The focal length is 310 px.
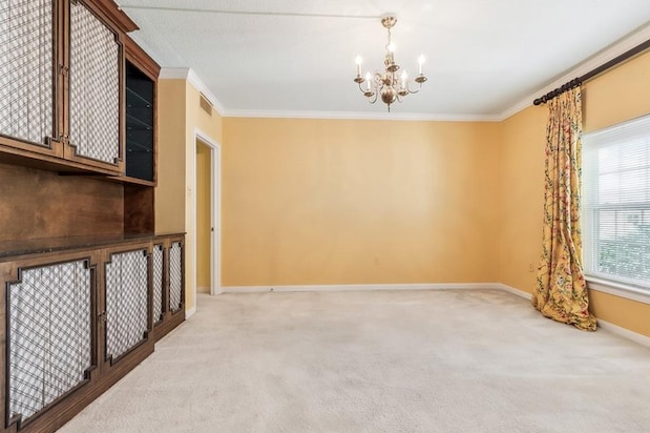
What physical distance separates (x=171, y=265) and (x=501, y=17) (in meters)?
3.63

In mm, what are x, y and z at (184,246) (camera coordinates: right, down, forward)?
(-1519, 323, 3321)

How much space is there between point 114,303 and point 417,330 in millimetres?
2620

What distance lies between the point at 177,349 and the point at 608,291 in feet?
13.5

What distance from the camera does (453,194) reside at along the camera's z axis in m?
4.80

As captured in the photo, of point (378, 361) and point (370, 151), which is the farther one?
point (370, 151)

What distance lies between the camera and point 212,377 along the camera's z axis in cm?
219

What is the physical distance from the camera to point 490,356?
8.15ft

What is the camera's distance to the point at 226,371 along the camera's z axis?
228 cm

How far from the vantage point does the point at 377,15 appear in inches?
93.0

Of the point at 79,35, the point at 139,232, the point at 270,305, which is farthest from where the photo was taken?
the point at 270,305

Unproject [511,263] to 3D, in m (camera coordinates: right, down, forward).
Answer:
(2.79, 0.70, 4.53)

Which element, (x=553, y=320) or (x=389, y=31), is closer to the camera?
(x=389, y=31)

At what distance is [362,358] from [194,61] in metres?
3.25

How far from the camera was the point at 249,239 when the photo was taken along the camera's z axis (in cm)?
464

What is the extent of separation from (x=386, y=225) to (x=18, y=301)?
13.4 feet

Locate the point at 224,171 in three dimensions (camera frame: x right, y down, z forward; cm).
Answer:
(-151, -67, 460)

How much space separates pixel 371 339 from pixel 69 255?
7.75 ft

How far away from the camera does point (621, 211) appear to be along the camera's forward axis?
2.97 meters

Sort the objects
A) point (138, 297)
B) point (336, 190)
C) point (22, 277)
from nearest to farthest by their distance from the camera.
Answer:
point (22, 277), point (138, 297), point (336, 190)

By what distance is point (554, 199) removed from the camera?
11.4 ft

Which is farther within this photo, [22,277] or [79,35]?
[79,35]

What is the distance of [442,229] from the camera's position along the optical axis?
480 centimetres
